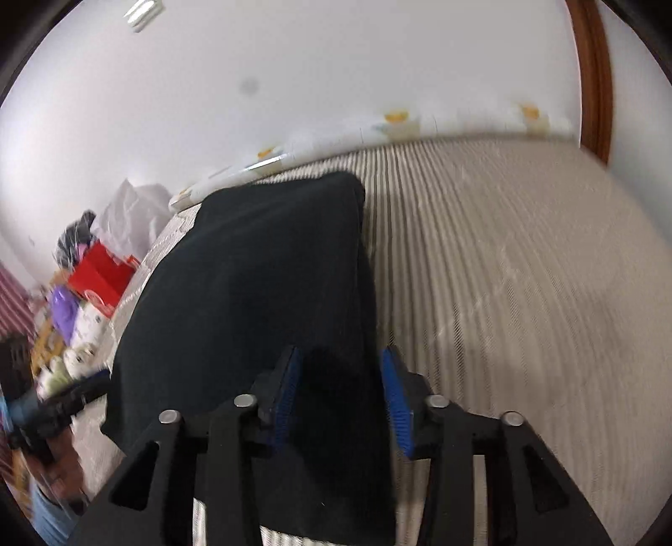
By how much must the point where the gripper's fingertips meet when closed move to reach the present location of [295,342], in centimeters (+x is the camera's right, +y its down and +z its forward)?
(-2.7, -0.3, 2.1)

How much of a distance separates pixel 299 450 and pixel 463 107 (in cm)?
51.3

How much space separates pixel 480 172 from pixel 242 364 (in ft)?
1.158

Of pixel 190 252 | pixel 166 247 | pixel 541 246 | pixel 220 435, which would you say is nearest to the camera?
pixel 220 435

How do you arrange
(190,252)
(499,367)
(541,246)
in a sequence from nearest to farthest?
(499,367), (541,246), (190,252)

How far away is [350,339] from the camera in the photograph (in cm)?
14.6

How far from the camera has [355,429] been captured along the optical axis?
0.387 ft

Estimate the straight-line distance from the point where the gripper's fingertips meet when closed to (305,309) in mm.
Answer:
46

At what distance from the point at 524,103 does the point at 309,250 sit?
48.2 centimetres

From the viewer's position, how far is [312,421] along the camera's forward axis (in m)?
0.119

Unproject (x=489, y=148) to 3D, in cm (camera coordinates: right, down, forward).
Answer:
(24.0, -22.2, 32.4)

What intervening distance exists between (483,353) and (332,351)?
0.110 meters

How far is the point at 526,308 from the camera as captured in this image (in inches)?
6.69

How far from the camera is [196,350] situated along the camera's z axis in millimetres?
162

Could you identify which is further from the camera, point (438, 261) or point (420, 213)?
point (420, 213)

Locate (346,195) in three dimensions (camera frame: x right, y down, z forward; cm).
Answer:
(0.7, -8.4, 23.1)

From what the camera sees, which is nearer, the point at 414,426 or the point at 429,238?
the point at 414,426

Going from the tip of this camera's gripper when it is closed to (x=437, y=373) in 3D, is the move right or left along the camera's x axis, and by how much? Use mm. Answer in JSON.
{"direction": "right", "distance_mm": 68}

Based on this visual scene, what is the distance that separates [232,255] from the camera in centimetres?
20.8

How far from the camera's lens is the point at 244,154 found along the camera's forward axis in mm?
464

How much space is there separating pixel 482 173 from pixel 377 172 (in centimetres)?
15.1

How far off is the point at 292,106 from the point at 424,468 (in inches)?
20.63

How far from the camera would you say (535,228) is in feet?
0.692

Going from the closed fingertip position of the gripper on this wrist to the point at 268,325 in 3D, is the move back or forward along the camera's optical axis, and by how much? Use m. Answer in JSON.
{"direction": "forward", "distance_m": 0.033}

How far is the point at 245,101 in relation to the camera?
37.3 centimetres

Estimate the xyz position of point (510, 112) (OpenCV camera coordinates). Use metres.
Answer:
(0.300, -0.305, 0.306)
